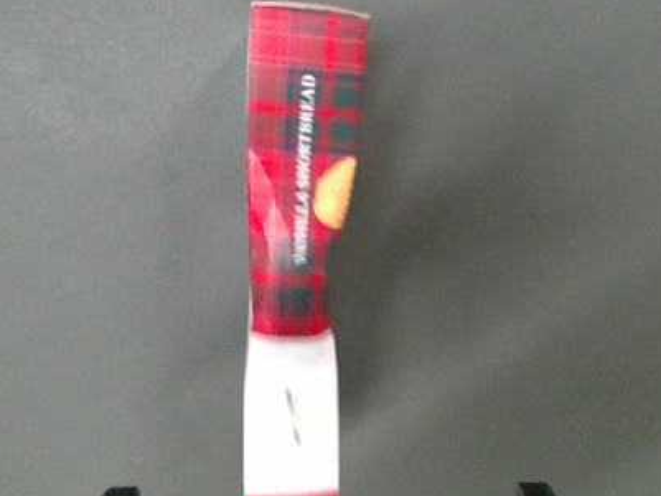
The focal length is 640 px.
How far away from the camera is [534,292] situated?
37.3cm

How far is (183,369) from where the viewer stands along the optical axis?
0.358 m

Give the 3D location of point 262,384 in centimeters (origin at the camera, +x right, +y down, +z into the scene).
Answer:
(-2.7, 5.5, 25.5)

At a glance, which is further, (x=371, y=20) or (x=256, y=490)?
(x=371, y=20)

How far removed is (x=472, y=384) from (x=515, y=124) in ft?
0.511

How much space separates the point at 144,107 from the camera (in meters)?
0.323

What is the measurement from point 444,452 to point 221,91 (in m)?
0.250

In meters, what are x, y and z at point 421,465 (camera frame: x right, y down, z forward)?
(0.057, 0.137, 0.392)

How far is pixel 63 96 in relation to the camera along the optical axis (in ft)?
1.043

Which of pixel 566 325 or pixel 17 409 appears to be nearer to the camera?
pixel 17 409

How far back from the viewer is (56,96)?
0.317m

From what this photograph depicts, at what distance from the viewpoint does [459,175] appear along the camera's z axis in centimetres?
35.0

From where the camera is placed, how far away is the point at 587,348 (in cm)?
38.7

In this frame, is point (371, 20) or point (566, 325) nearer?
point (371, 20)

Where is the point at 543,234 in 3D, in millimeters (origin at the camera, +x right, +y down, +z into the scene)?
(124, -8, 365)

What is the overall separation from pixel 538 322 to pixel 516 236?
5.7cm

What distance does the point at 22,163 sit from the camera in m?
0.323

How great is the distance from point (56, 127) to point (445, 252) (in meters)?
0.210

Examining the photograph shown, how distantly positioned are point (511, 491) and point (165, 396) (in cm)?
23.0

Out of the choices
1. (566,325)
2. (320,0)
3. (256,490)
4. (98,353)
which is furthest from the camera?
(566,325)

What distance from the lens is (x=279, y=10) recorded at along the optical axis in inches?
9.08

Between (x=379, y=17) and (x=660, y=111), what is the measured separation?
0.555 ft

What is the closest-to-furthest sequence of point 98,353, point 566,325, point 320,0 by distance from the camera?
point 320,0, point 98,353, point 566,325
